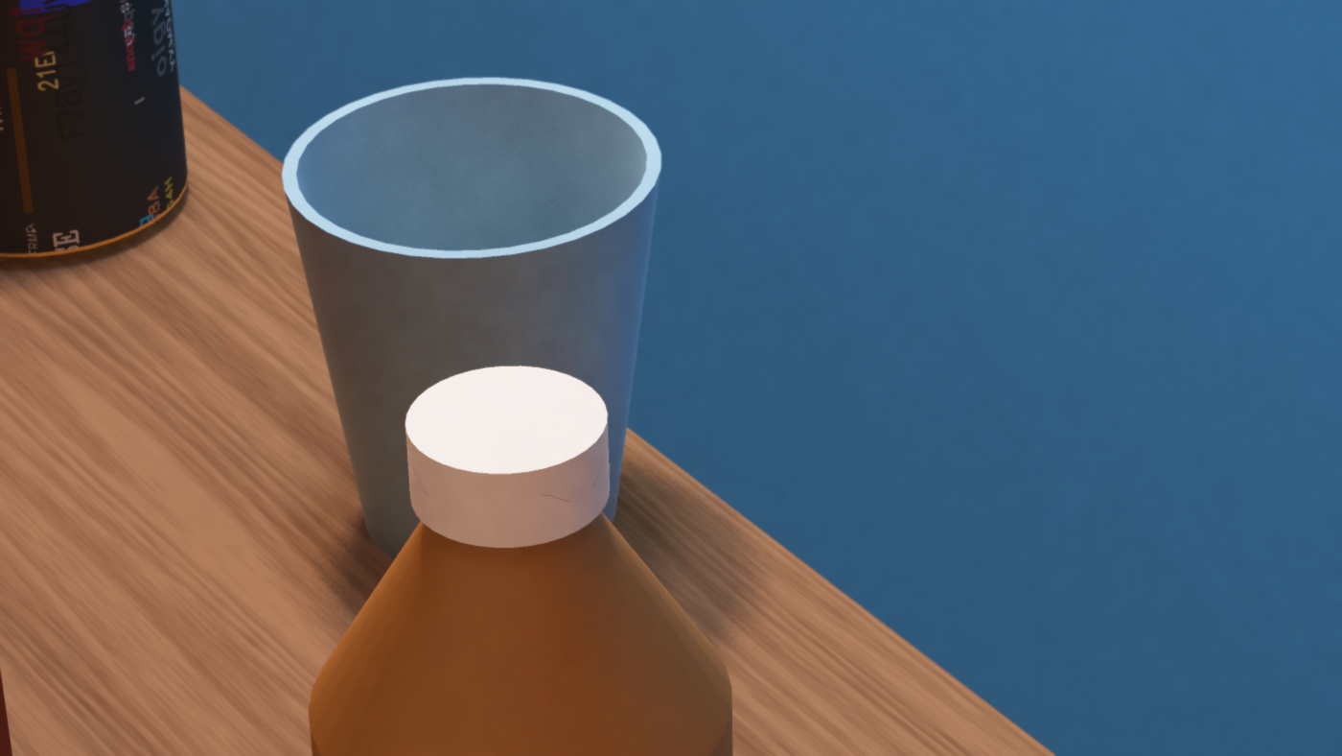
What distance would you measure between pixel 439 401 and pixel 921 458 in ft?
2.30

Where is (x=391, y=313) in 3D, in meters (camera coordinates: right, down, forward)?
(-0.058, -0.013, 0.782)

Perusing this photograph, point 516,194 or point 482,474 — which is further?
point 516,194

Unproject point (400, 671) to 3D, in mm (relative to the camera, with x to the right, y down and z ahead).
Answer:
(-41, 44, 567)

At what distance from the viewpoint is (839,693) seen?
78.7cm

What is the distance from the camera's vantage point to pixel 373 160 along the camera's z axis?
83.2 cm

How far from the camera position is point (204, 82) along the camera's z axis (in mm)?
1650

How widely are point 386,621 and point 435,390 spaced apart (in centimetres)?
3.6

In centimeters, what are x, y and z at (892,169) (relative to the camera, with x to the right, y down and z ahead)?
(7.1, -6.7, 121.7)

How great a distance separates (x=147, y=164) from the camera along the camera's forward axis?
0.95m

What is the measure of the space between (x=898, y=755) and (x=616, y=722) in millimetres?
212

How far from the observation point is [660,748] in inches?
22.40

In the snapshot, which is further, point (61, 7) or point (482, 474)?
point (61, 7)

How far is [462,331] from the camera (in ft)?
2.56

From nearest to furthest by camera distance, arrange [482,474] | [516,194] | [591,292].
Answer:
[482,474] < [591,292] < [516,194]

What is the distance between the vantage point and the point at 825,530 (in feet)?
4.35

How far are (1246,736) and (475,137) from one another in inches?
16.36

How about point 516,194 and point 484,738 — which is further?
point 516,194

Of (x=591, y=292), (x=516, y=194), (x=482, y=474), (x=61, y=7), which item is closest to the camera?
(x=482, y=474)

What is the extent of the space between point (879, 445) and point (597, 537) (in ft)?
2.34

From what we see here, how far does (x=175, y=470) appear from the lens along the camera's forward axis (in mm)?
865

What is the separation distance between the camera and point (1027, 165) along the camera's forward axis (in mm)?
1154

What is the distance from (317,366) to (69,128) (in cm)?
8.9
